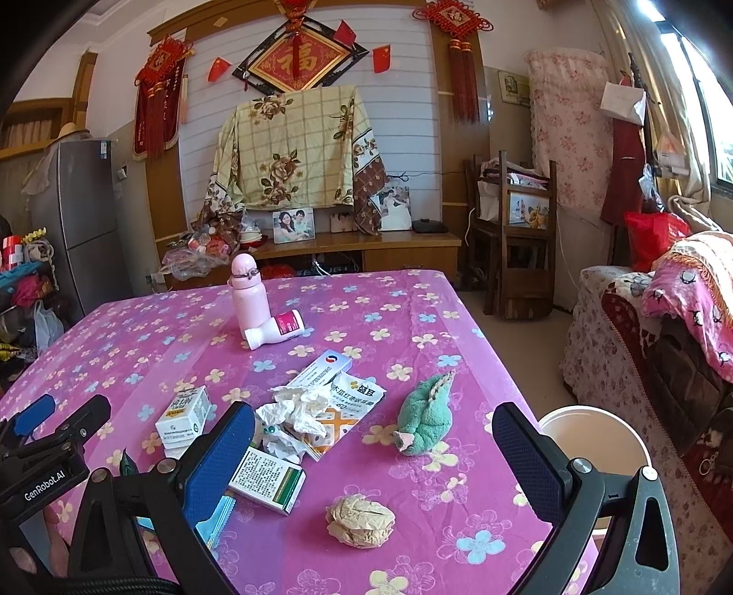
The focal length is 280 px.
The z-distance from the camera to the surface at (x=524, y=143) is 1.46 m.
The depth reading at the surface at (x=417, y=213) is 1.71 m.
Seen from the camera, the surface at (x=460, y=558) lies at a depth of 0.18 m.
